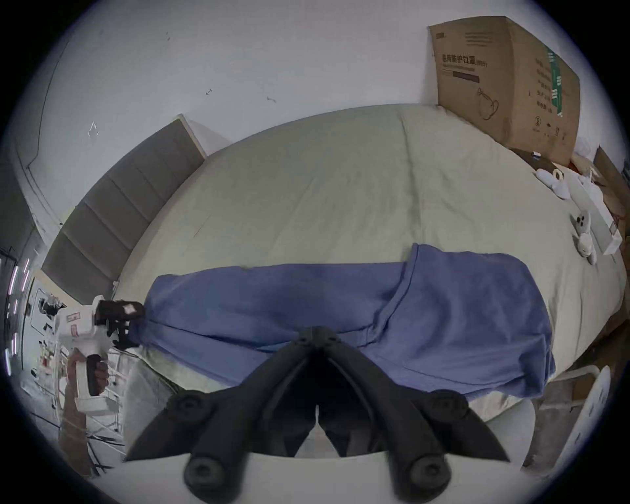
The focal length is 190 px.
What distance is point (x=201, y=274) from the camera at? I need it in cm. A rough figure will do. Digits only.
Answer:
30
Let me know the depth of point (x=331, y=116). I need it in cm. A rough figure will do. Digits only.
Answer:
73
How far off is point (x=186, y=377) from whoever took this picture? I need it in cm. A rough figure will do. Digits only.
Answer:
20
Which has the larger distance to the camera, point (x=316, y=250) or point (x=354, y=391)?
Answer:
point (x=316, y=250)
Which is farther away in this picture, point (x=188, y=136) or point (x=407, y=163)?
Answer:
point (x=188, y=136)
